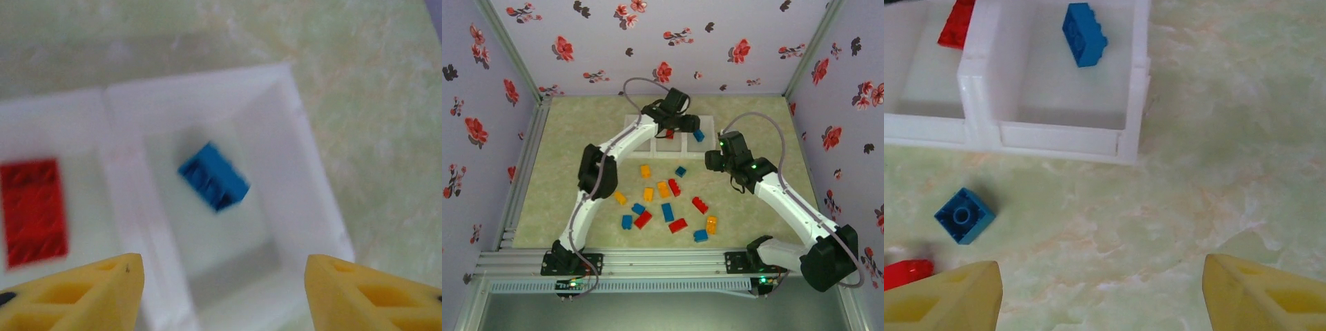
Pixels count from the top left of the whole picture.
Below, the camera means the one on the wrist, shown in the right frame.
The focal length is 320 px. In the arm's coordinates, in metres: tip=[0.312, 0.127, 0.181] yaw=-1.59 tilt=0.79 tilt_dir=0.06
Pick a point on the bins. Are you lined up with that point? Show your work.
Bins: pixel (1060, 139)
Going straight down, the gripper lands at: (1118, 268)
Offset right in the image ≈ -0.039 m
Offset up in the image ≈ 0.092 m
Image right, in the arm's axes = (cos(yaw), sin(yaw)) = (cos(-1.59), sin(-1.59)) = (-0.019, -1.000)
Image up, in the arm's axes = (-sin(yaw), cos(yaw)) = (1.000, -0.019)
Move = offset right * image right + offset up * image up = -0.039 * (-0.019, -1.000) + 0.092 * (1.000, -0.019) = (0.093, 0.037) m
Goal = tip + move = (0.312, 0.127) + (0.093, 0.037) = (0.405, 0.164) m
Length of the move = sqrt(0.093^2 + 0.037^2) = 0.100 m
Lined up (within 0.02 m)? 0.100 >= 0.02, so no
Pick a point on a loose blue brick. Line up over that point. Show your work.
Loose blue brick: pixel (963, 215)
Going straight down, the gripper lands at: (1118, 268)
Offset right in the image ≈ -0.123 m
Offset up in the image ≈ 0.042 m
Image right, in the arm's axes = (cos(yaw), sin(yaw)) = (cos(-1.59), sin(-1.59)) = (-0.019, -1.000)
Image up, in the arm's axes = (-sin(yaw), cos(yaw)) = (1.000, -0.019)
Move = offset right * image right + offset up * image up = -0.123 * (-0.019, -1.000) + 0.042 * (1.000, -0.019) = (0.044, 0.122) m
Goal = tip + move = (0.312, 0.127) + (0.044, 0.122) = (0.356, 0.249) m
Length of the move = sqrt(0.044^2 + 0.122^2) = 0.130 m
Already lined up (within 0.02 m)? 0.130 >= 0.02, so no
